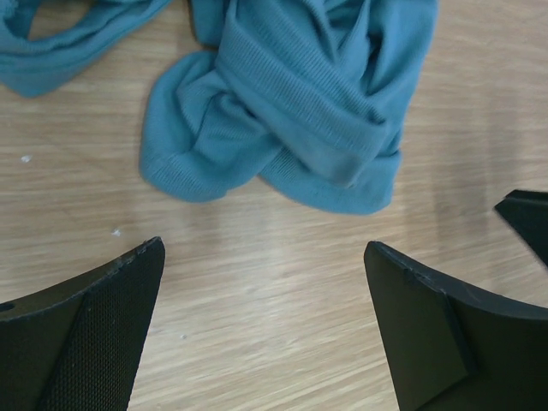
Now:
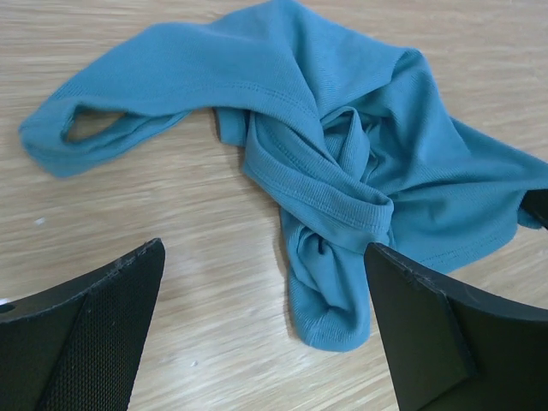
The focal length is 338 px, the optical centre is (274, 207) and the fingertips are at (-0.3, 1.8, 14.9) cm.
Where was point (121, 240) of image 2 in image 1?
[117, 194]
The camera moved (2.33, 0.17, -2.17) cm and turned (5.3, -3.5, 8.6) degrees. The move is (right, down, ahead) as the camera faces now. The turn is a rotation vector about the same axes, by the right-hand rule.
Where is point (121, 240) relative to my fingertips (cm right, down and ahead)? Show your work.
Same point in image 1: (117, 194)
Lens distortion: small
With the camera's turn undone = (117, 194) rotated by (-5.3, 3.5, -8.6) degrees = (143, 247)
Parallax in x = 143 - 121 = 22 px
Pixels from centre = 143 - 274 = -131 px
Depth = (focal length * move right - pixels from centre * move ahead) / parallax = (338 * 2.33 - (-131) * (-2.17)) / 22 = (787.54 - 284.27) / 22 = 503.27 / 22 = 22.9 cm
Right of the camera = (x - centre x) * depth / focal length = (121 - 274) * 22.9 / 338 = -10.4 cm
Down from the camera = (y - centre y) * depth / focal length = (240 - 207) * 22.9 / 338 = 2.2 cm
From the fingertips = (right, down, depth) - fingertips = (-10.4, 2.2, 22.9) - (-0.3, 1.8, 14.9) = (-10.1, 0.4, 8.0) cm
Would the fingertips close on that exact spot? no
